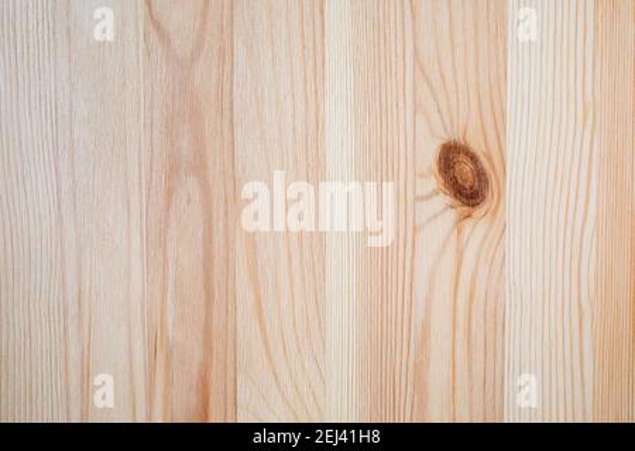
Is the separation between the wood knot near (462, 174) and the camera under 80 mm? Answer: No
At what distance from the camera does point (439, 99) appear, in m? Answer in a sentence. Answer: Point (439, 99) sits 0.201 m from the camera.
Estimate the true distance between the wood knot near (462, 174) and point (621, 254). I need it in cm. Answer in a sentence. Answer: The distance separating the wood knot near (462, 174) and point (621, 254) is roughly 7.2 cm.
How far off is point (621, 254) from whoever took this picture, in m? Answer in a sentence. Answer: In this image, the depth of point (621, 254) is roughly 0.204 m.
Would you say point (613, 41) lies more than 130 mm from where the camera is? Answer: Yes
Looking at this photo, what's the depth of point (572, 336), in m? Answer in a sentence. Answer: The range from the camera to point (572, 336) is 0.205 m.
